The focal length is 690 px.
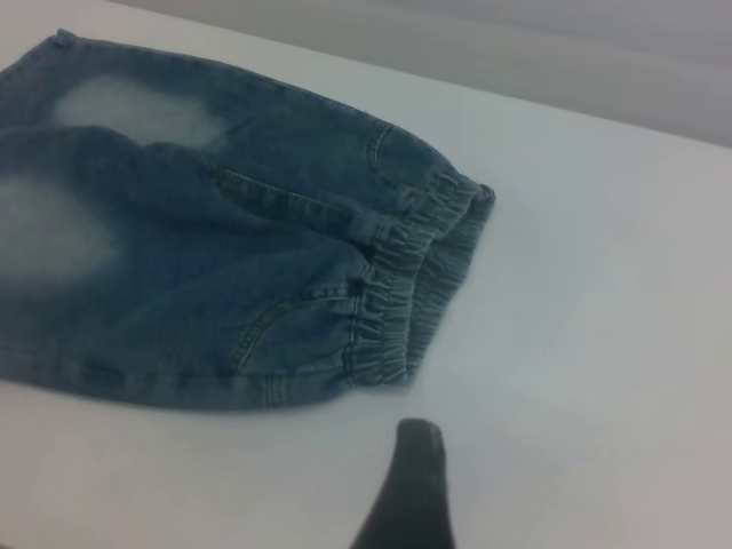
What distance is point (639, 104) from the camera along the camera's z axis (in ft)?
2.551

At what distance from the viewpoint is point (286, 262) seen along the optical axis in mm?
531

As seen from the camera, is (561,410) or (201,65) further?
(201,65)

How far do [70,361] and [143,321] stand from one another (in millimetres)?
55

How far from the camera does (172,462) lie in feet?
1.470

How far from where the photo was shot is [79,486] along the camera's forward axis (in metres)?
0.435

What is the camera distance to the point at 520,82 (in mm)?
800

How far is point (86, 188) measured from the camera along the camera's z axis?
1.880 feet

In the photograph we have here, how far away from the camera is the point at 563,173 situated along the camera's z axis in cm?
65.6

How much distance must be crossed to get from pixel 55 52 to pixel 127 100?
0.375 feet

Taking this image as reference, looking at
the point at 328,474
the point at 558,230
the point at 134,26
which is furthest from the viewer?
the point at 134,26

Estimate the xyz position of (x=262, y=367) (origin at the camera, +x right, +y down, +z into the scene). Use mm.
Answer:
(-67, 60, 482)

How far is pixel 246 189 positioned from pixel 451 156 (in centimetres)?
20.9

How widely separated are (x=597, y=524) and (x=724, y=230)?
1.031ft

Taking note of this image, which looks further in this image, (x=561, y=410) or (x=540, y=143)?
(x=540, y=143)

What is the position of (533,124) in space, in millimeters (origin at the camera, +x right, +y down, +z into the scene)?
(175, -160, 706)

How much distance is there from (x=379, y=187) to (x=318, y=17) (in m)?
0.311

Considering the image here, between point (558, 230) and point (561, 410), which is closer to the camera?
point (561, 410)

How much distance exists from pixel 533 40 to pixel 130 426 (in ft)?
1.910

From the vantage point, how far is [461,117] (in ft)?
2.329

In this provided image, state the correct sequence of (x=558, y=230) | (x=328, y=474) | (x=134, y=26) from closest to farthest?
(x=328, y=474)
(x=558, y=230)
(x=134, y=26)

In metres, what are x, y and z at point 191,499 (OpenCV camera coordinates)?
(-0.104, 0.135, 0.433)

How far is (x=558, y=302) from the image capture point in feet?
1.810
